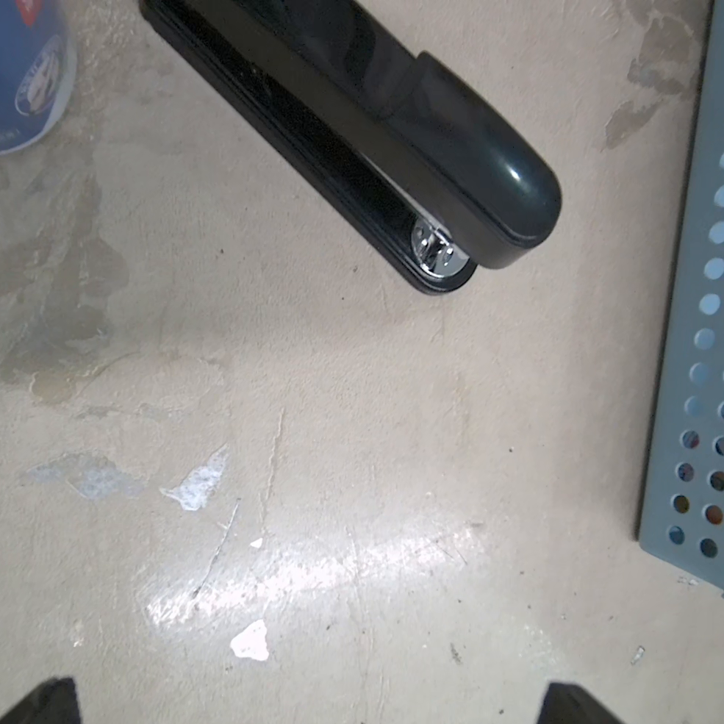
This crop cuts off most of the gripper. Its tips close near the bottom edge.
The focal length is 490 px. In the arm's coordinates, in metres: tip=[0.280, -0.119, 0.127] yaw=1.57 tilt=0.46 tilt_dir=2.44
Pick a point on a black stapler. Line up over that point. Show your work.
Black stapler: pixel (364, 138)
Where the gripper would land: (232, 526)
Error right in the image ≈ 0.040 m
Error up in the image ≈ 0.128 m
Image right, in the arm's axes = (cos(yaw), sin(yaw)) = (cos(1.57), sin(1.57)) = (0.001, 1.000)
Image up, in the arm's axes = (-sin(yaw), cos(yaw)) = (-1.000, 0.001)
Move = error right × image right + error up × image up = 0.040 × (0.001, 1.000) + 0.128 × (-1.000, 0.001) = (-0.128, 0.040) m
New position = tip + move = (0.280, -0.119) + (-0.128, 0.040) = (0.152, -0.079) m
Length of the move = √((-0.128)² + 0.040²) = 0.134 m
Lined up before moving (within 0.02 m)? 0.134 ≥ 0.02, so no
